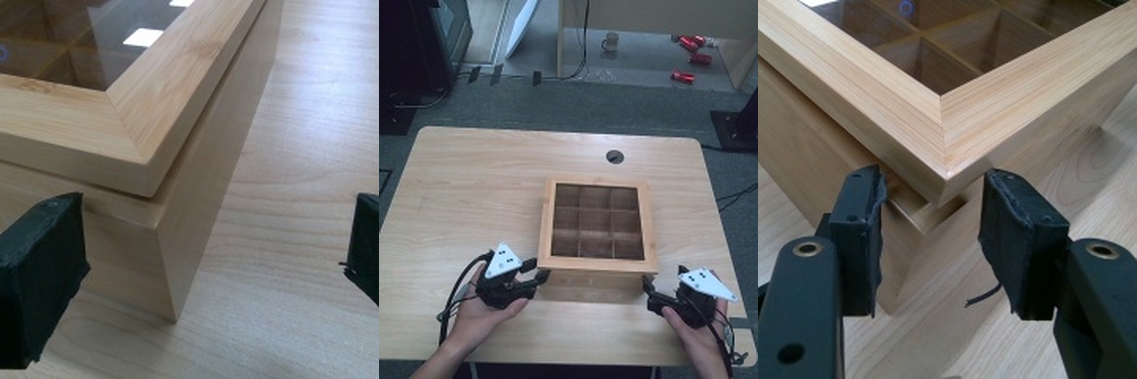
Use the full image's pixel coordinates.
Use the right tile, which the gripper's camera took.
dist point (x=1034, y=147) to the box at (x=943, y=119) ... 5.4 centimeters
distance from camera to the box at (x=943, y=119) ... 9.2 centimeters
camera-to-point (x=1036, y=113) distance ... 10.3 centimeters
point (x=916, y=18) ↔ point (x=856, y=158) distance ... 18.1 centimeters
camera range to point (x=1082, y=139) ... 25.6 centimeters
